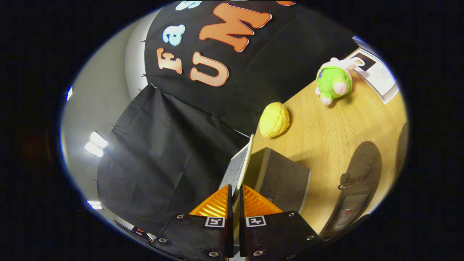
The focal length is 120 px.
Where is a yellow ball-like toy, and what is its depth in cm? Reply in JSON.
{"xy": [274, 119], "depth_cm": 45.9}
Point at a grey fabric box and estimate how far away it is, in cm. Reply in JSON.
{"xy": [281, 177], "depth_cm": 19.8}
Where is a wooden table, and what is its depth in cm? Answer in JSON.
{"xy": [326, 127], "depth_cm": 29.2}
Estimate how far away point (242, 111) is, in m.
0.955
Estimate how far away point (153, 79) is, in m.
0.974
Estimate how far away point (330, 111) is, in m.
0.290
